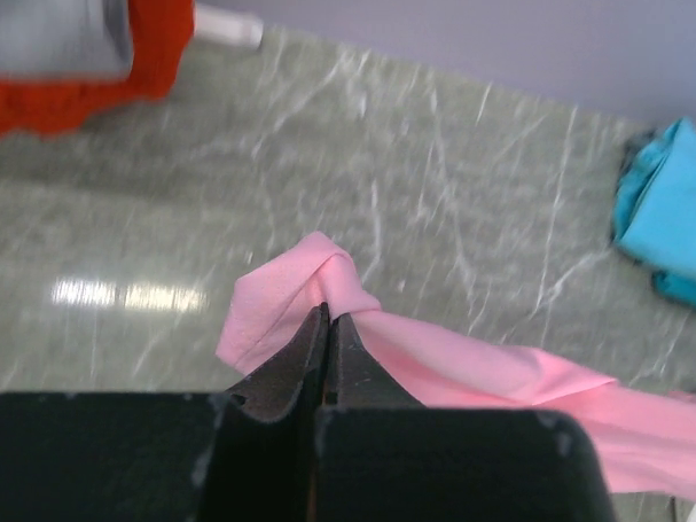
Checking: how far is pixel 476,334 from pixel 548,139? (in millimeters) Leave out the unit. 302
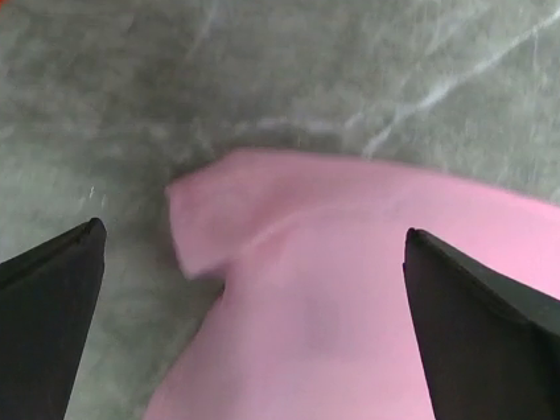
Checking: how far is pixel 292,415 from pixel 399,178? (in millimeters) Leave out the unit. 124
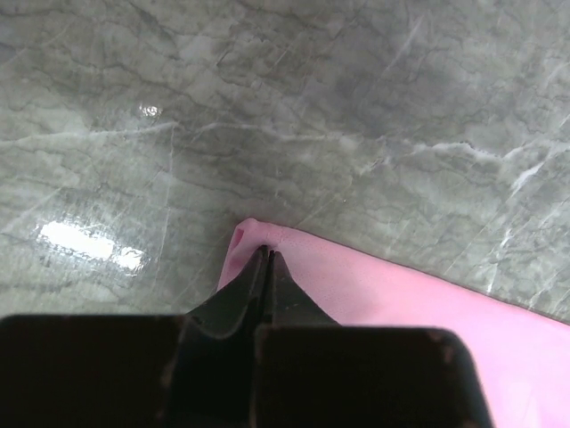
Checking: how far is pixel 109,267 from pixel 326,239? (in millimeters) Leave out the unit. 93
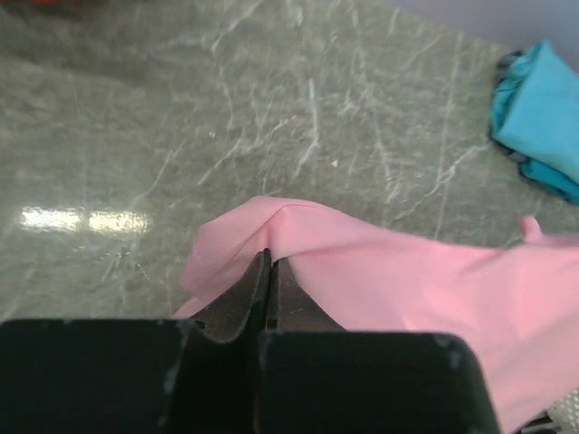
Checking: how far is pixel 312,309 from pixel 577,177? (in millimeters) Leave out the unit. 781
